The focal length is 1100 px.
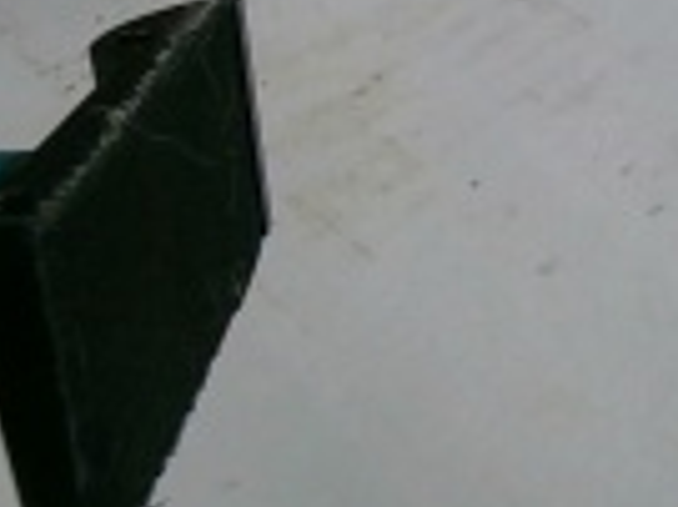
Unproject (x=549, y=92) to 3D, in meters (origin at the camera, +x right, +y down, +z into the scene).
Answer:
(0.056, -0.042, 0.285)

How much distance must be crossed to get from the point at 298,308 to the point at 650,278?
0.077m

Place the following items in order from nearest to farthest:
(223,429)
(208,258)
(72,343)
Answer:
1. (72,343)
2. (208,258)
3. (223,429)

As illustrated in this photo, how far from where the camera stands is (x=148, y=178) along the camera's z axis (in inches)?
3.51

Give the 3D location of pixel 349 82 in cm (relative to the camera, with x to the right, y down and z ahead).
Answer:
(0.3, -4.6, 29.5)

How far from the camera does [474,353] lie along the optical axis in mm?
232

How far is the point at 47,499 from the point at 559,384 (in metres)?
0.156

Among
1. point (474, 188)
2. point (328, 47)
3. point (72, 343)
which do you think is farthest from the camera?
point (328, 47)

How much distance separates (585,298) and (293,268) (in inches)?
2.57

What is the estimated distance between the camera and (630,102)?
27.8cm

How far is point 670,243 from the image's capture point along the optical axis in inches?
9.68

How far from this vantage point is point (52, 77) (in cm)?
30.8

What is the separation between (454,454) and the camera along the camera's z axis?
8.55 inches

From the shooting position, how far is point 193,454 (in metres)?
0.225

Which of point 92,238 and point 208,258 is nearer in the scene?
point 92,238

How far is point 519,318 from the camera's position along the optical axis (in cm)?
23.7

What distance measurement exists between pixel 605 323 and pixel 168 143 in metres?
0.160

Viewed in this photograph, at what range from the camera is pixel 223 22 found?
105mm

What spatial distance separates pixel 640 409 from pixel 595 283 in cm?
3.3

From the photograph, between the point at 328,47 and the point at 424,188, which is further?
the point at 328,47

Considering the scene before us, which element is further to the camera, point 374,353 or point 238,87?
point 374,353

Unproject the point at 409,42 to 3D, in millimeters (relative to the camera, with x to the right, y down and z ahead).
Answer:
(20, -59, 304)
